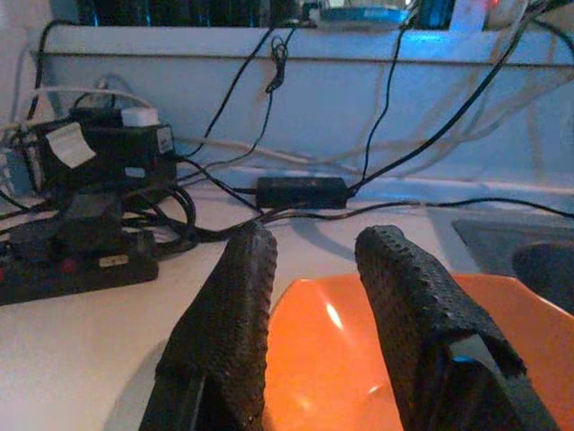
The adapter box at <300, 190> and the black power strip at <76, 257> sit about 28.7 cm from each other.
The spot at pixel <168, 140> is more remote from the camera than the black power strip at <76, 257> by 19.7 cm.
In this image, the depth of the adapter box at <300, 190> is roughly 51.0 cm.
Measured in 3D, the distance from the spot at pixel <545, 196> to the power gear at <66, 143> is 65.7 cm.
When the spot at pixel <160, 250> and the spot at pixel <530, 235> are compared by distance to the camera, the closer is the spot at pixel <160, 250>.
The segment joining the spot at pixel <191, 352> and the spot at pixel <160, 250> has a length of 34.7 cm.
